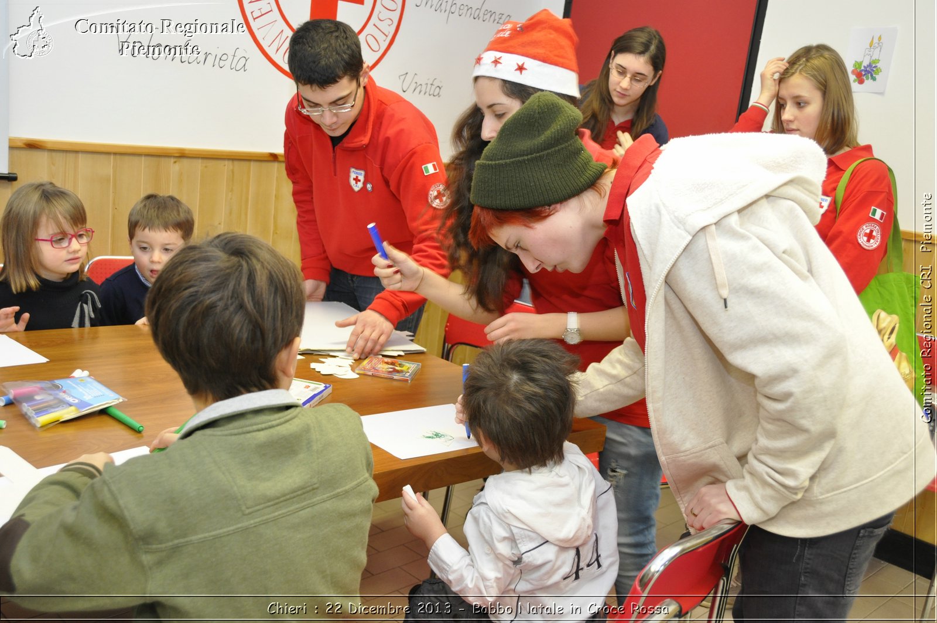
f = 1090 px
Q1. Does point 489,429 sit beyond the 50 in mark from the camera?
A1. Yes

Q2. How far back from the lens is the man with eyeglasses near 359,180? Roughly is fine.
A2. About 2.92 m

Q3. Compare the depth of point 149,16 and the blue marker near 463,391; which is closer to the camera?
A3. The blue marker near 463,391

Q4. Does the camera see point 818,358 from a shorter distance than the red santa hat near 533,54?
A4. Yes

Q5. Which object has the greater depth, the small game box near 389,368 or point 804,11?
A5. Point 804,11

